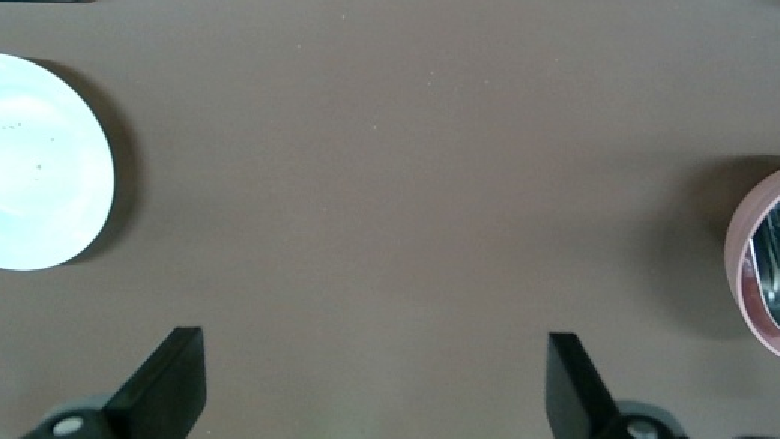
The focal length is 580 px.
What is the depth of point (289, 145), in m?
0.587
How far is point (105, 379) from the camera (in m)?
0.662
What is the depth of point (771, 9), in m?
0.534
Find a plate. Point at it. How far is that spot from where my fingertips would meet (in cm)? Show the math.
Where the fingertips would meet: at (380, 344), depth ≈ 16.4 cm
Plate: at (21, 152), depth ≈ 59.8 cm
Ahead = object depth − fingertip depth = 59.8 − 16.4 = 43.4 cm
Right of the fingertips ≈ -40.1 cm
Down from the fingertips ≈ -4.0 cm
Straight-line distance = √(ahead² + right² + down²) = √(43.4² + (-40.1)² + (-4.0)²) = 59.2 cm
